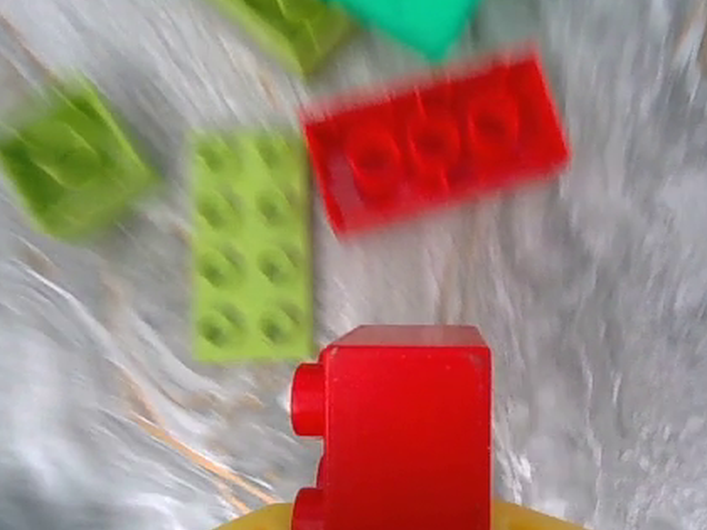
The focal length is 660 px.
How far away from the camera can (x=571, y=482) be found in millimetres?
175

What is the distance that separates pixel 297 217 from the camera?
0.594 ft

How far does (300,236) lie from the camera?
0.180 meters

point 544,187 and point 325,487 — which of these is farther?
point 544,187

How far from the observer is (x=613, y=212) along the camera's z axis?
18.5 cm

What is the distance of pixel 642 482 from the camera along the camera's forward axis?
0.173 meters

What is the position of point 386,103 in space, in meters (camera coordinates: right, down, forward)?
(0.009, -0.041, 0.170)

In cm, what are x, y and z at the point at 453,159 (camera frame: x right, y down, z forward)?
(2.6, -2.7, 17.0)

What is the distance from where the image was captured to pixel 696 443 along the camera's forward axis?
0.570 ft

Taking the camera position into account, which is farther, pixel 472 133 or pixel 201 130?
pixel 201 130

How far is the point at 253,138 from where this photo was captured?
0.185m

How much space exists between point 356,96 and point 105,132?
0.070m

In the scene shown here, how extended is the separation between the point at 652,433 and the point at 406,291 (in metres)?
0.078

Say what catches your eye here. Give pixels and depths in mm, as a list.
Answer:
- glossy red brick [401,439]: 73 mm

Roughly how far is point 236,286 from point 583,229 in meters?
0.098

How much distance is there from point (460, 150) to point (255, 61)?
7.1 centimetres

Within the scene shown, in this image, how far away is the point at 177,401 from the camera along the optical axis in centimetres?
18.6

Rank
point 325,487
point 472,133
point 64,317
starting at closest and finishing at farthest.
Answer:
1. point 325,487
2. point 472,133
3. point 64,317
